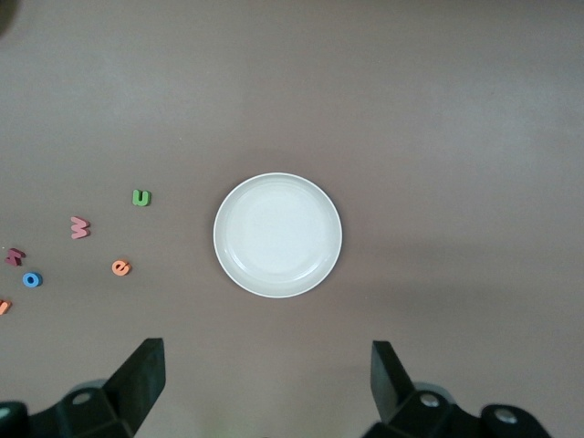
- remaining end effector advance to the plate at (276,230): 15.9 in.
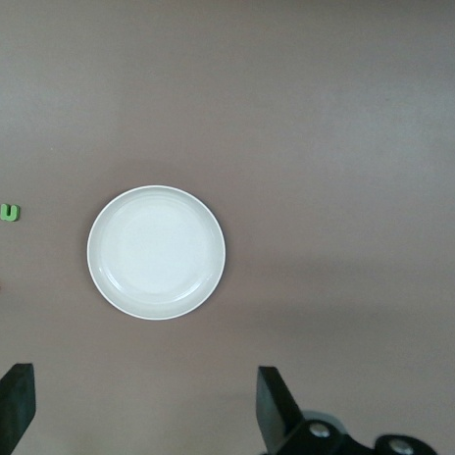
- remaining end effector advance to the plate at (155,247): 15.8 in.
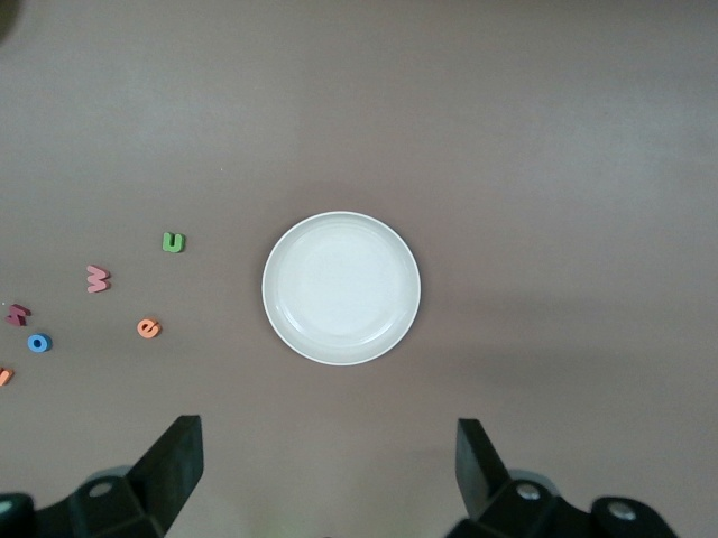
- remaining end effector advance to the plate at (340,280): 15.8 in.
